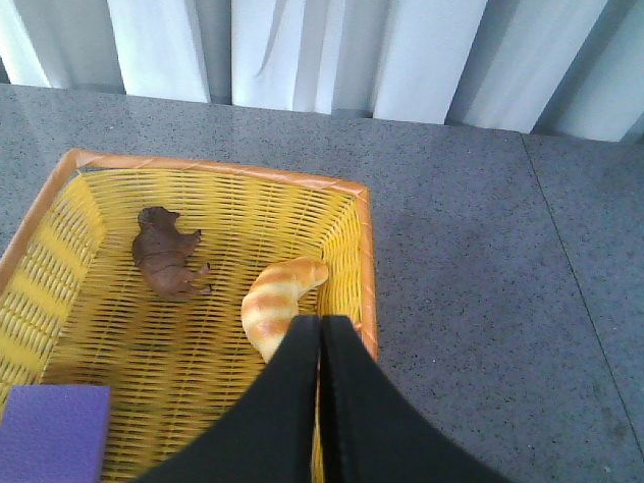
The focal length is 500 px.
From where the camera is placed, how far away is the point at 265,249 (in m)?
0.500

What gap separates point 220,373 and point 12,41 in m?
0.444

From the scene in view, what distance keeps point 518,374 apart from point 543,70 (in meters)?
0.359

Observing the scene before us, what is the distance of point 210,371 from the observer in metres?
0.421

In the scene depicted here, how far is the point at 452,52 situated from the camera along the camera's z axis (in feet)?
1.867

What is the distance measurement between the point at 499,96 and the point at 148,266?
1.540 ft

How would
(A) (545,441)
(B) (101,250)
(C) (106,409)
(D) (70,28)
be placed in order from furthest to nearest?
(D) (70,28) > (B) (101,250) > (A) (545,441) > (C) (106,409)

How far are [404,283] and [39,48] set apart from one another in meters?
0.486

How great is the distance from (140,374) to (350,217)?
230 mm

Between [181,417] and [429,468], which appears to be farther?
[181,417]

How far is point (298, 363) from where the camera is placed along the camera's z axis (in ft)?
0.292

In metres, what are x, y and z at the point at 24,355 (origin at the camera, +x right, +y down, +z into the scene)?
(-0.225, 0.086, 0.385)

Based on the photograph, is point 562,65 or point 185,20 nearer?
point 185,20

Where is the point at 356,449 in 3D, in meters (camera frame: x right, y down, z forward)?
(0.004, 0.026, 0.064)

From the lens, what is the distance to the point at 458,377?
1.500 ft

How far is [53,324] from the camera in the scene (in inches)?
16.33

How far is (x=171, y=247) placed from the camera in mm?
455

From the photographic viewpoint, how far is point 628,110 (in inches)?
25.75

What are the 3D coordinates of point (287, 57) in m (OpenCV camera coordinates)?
(-0.039, -0.212, 0.574)

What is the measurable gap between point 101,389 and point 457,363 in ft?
0.980

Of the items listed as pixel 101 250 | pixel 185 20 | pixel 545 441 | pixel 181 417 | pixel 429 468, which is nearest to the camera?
pixel 429 468

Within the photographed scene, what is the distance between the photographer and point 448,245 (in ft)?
1.790

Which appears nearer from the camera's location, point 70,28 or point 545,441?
point 545,441
